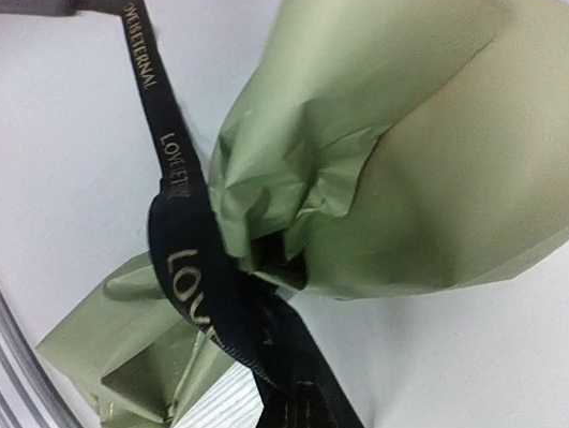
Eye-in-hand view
Query: Has point (86, 218) got more than 400 mm of space between it and the camera? Answer yes or no.
Result: No.
Query: What distance separates point (180, 50) from point (206, 155) in millimeters?
Result: About 94 mm.
Query: the camera and point (13, 112) more than 490 mm apart? Answer yes or no.
Result: No.
